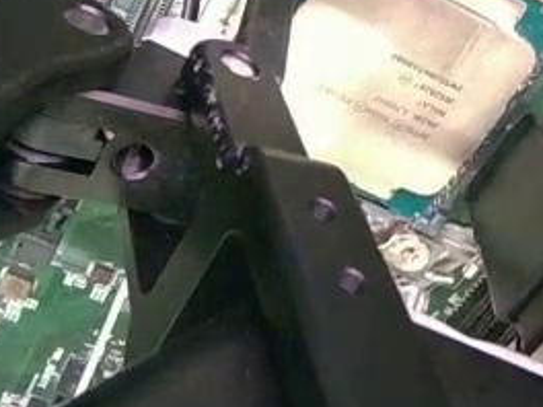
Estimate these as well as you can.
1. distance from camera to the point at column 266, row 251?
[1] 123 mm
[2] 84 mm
2
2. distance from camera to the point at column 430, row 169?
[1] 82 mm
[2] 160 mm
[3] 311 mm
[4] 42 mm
2
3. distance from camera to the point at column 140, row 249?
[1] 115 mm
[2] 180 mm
1
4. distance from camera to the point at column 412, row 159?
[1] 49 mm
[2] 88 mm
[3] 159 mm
3
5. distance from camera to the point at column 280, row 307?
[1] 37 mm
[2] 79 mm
2
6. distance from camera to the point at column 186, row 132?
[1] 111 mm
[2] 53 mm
1
